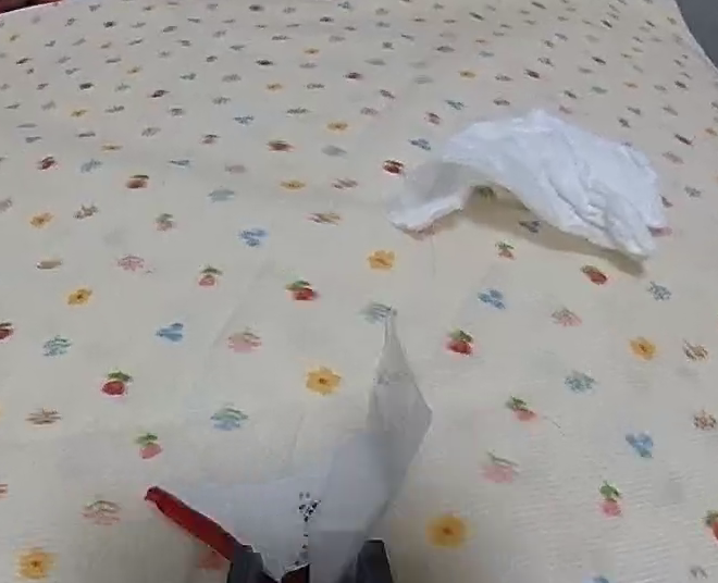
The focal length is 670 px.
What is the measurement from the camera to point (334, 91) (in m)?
0.286

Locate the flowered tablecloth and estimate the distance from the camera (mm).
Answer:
[87,245], 203 mm

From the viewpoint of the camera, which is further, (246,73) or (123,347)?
(246,73)

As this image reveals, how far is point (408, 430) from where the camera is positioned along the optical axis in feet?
0.423

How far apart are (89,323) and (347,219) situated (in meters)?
0.085

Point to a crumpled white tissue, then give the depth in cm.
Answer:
[533, 185], 20.0 cm

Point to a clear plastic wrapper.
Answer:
(359, 479)

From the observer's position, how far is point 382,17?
1.202 feet

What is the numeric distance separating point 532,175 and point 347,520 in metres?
0.128

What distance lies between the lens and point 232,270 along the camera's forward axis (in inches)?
7.57

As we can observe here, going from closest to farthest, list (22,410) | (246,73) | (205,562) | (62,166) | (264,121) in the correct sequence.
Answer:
(205,562) < (22,410) < (62,166) < (264,121) < (246,73)

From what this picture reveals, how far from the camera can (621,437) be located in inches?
5.97

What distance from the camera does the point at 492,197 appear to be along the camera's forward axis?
8.82 inches

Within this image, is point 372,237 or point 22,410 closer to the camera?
point 22,410

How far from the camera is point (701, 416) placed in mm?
157

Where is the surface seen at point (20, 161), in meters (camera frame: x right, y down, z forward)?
(-0.136, -0.057, 0.245)

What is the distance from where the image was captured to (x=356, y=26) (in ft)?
1.153

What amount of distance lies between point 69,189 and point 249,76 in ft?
0.363

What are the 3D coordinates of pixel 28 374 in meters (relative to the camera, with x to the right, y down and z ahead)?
(-0.088, 0.020, 0.162)

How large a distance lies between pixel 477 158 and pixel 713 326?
88mm
